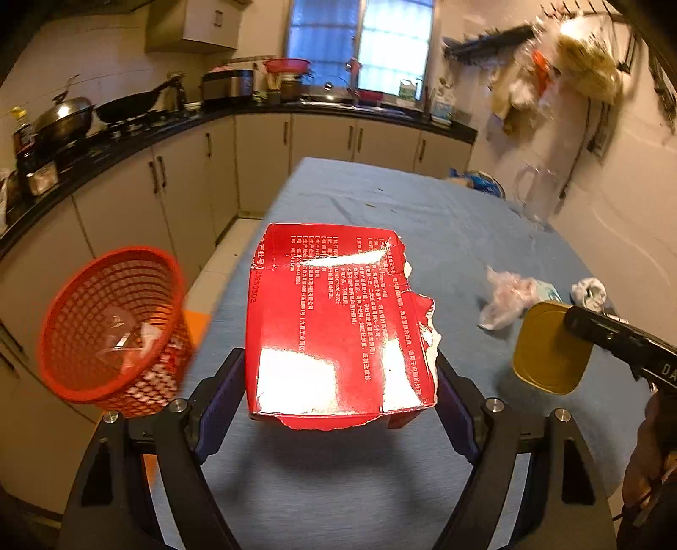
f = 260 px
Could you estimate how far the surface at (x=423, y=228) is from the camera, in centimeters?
The depth is 37.5 centimeters.
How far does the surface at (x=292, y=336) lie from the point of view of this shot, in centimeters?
It's 11.1 centimeters away.
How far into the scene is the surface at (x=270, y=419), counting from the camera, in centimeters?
Somewhere near 9.0 centimeters.
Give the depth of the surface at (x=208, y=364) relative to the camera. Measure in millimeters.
Looks like 173 millimeters.
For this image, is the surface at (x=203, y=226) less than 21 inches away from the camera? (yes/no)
No
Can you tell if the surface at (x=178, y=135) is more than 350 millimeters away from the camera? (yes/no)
Yes
